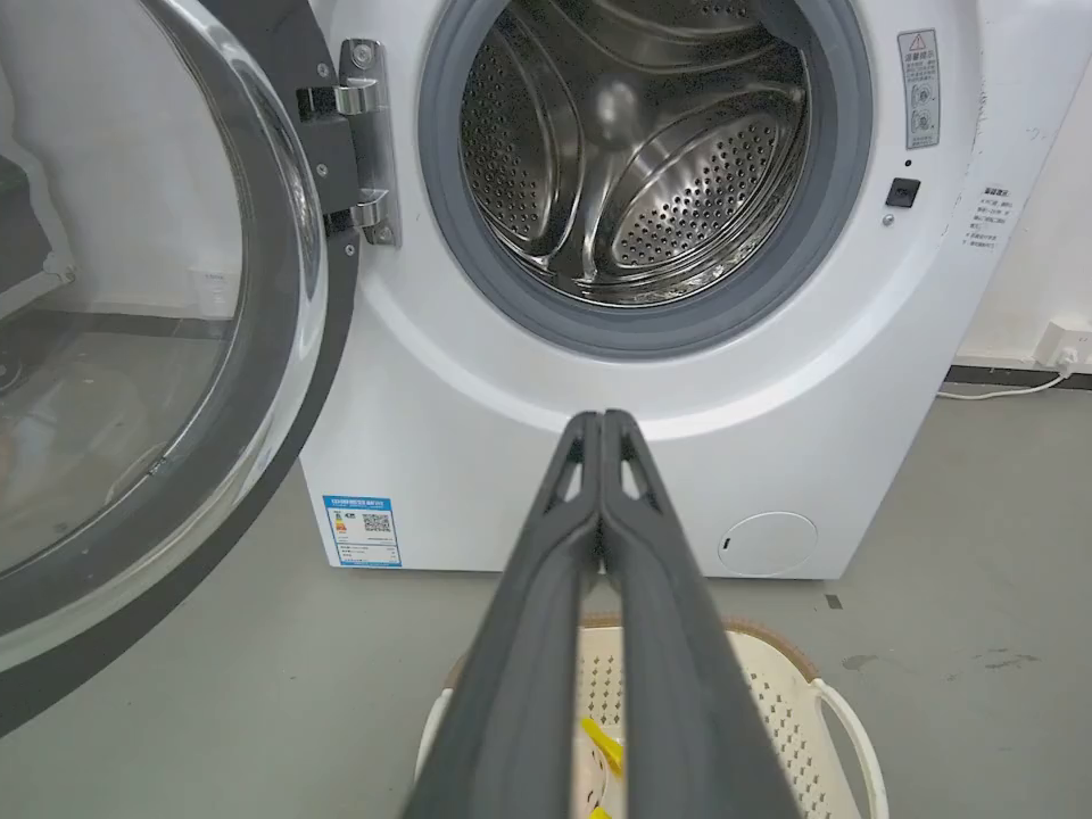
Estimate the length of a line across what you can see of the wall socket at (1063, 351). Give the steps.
True span: about 10.9 cm
Opposite edges: (1055, 369), (1079, 319)
Span in the image = sqrt((1079 - 1055)^2 + (369 - 319)^2) = 55 px
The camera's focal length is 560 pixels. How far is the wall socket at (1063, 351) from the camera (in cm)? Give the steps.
Distance = focal length * true span / span in the image = 560 * 10.9 / 55 = 111.0 cm
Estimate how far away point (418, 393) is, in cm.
49.2
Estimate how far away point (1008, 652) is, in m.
0.642
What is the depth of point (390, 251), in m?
0.441
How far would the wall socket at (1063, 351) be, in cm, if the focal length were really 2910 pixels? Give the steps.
Distance = focal length * true span / span in the image = 2910 * 10.9 / 55 = 576.7 cm
